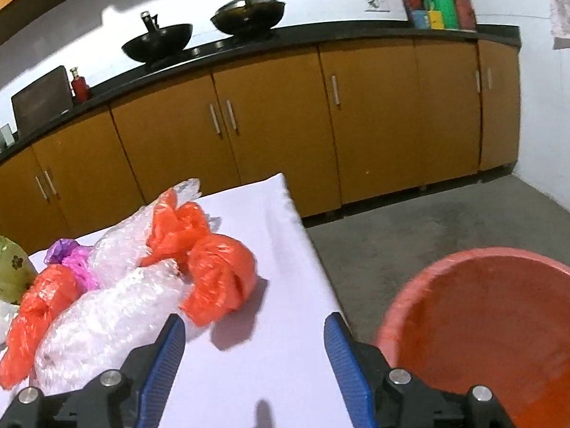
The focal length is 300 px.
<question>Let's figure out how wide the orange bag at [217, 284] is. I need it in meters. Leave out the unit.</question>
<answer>0.054</answer>
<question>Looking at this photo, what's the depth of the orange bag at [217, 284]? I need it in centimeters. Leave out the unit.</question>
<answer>22.0</answer>
